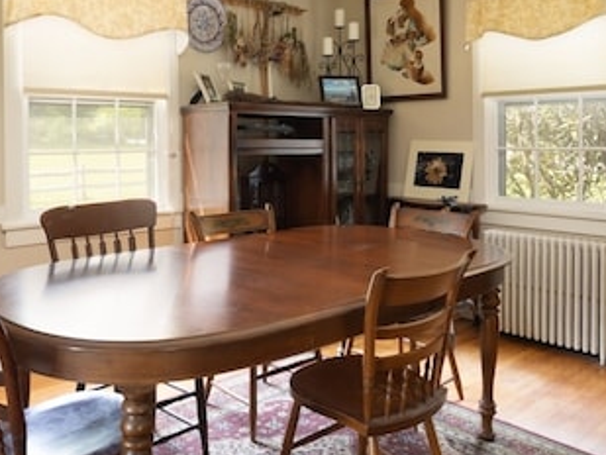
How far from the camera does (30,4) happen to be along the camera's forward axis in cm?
311

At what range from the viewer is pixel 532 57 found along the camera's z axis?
3729 mm

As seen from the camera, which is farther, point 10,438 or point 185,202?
point 185,202

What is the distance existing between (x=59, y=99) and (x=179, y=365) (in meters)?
2.42

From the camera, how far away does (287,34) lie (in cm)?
437

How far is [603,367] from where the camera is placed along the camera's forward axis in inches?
137

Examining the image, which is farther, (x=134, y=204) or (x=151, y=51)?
(x=151, y=51)

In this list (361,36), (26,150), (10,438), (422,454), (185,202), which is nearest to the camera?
(10,438)

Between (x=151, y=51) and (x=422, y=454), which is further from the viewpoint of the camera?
(x=151, y=51)

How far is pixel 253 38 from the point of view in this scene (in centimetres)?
419

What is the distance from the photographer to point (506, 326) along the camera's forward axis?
3.96 meters

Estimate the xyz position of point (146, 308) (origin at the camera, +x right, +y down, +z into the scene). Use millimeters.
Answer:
(-420, 211, 1701)

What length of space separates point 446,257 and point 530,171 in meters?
1.85

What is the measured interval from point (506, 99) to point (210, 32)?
193cm

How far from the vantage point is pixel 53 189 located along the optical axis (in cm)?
341

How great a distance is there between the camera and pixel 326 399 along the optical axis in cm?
196

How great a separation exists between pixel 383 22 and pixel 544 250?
192 centimetres

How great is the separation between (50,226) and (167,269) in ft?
1.94

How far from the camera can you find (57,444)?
170 centimetres

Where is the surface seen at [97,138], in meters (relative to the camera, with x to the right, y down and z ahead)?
(-1.18, -0.52, 3.55)

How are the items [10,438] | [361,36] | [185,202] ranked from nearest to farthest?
[10,438] < [185,202] < [361,36]

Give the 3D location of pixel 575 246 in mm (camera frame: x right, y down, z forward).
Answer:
(1508, 90, 3581)

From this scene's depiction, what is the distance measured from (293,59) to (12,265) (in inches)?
90.1
